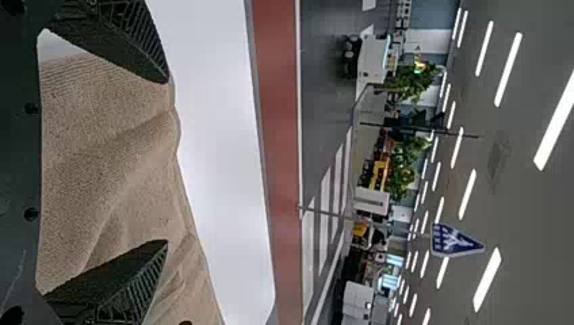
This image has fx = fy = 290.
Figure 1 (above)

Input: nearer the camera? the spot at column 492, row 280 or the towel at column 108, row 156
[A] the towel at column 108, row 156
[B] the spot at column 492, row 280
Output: [A]
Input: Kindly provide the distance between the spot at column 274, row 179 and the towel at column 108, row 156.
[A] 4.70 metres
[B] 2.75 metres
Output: [B]
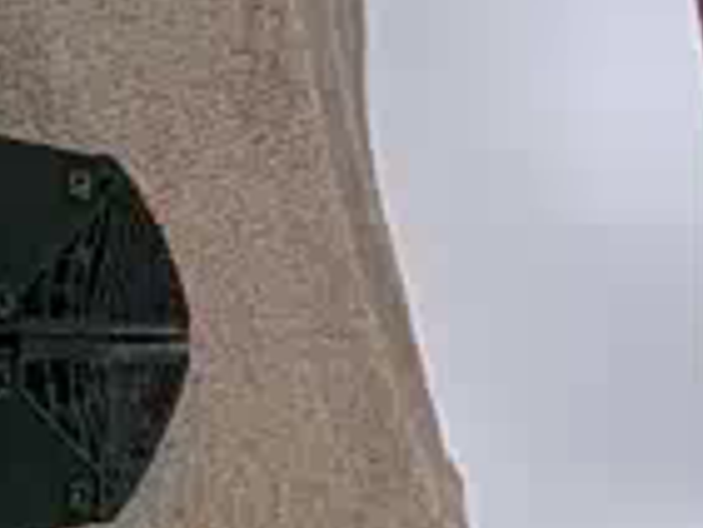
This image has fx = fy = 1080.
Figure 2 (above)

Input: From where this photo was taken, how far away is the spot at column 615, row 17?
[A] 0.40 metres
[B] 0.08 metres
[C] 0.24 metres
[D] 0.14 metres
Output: [A]
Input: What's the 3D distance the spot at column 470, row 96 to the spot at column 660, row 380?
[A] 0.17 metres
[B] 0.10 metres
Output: [A]
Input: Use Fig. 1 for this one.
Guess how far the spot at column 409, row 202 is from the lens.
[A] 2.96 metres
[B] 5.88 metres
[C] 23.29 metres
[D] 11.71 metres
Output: [D]
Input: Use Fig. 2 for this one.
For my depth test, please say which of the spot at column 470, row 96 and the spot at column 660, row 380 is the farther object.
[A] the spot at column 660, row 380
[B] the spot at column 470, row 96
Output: [A]
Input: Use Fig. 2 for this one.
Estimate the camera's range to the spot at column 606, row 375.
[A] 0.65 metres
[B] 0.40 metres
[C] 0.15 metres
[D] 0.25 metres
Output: [B]
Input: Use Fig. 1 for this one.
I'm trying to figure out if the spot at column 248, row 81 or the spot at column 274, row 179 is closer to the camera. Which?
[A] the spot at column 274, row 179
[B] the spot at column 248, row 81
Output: [B]
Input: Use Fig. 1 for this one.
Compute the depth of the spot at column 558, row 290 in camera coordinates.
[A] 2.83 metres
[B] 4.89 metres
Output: [A]
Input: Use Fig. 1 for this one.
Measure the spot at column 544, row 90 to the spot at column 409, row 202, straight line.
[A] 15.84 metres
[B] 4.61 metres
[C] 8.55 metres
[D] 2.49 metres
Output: [C]
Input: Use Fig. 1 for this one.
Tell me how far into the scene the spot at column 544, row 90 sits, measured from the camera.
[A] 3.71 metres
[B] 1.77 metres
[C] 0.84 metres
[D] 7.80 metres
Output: [A]
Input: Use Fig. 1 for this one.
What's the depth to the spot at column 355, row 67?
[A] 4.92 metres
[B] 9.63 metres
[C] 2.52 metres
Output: [A]
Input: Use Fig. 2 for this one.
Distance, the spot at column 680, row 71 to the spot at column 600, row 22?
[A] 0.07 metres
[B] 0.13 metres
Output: [A]
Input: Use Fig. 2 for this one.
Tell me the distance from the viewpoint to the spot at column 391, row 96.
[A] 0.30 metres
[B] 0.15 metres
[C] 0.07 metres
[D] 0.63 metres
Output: [A]
